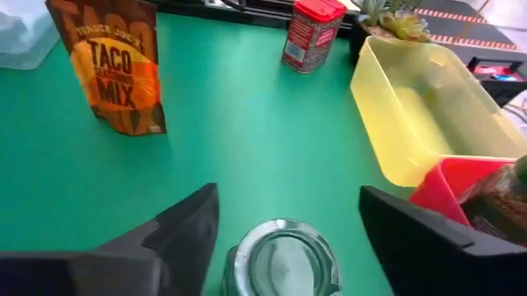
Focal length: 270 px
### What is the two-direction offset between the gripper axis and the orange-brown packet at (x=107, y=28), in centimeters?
left: 12.5 centimeters, up: 7.1 centimeters

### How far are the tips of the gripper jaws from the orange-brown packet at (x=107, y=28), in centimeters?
approximately 18.2 centimeters

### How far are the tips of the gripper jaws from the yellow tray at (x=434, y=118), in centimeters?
approximately 33.7 centimeters

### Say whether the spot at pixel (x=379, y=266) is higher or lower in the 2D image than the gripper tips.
lower

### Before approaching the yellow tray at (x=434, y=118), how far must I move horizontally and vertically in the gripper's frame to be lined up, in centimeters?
right: 21.6 centimeters, down: 3.2 centimeters

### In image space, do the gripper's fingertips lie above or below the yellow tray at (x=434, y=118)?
below

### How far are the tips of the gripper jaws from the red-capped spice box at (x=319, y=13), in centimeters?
approximately 27.5 centimeters

